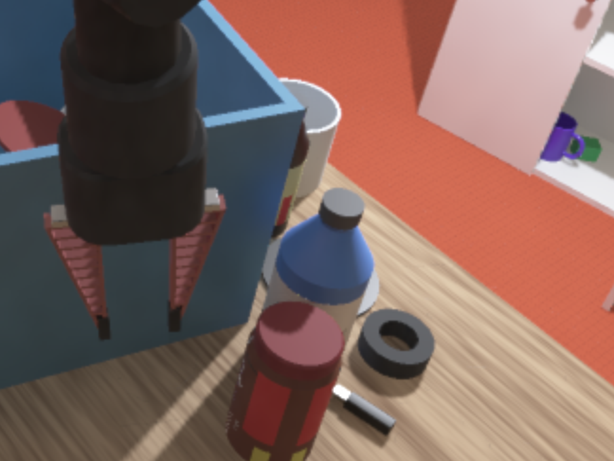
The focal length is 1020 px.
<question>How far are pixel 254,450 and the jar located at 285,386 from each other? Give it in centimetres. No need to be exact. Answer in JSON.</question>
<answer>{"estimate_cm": 8}</answer>
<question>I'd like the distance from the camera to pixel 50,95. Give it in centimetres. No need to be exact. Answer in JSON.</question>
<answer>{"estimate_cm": 96}</answer>
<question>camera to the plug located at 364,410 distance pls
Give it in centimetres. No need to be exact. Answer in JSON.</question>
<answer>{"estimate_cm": 81}</answer>
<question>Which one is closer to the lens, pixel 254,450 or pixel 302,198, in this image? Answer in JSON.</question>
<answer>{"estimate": "pixel 254,450"}</answer>
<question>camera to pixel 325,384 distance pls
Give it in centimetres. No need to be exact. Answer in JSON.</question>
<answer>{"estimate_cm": 70}</answer>
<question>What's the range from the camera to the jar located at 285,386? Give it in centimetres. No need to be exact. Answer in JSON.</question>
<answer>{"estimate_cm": 69}</answer>
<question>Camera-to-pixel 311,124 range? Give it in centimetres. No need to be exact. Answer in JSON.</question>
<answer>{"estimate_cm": 102}</answer>
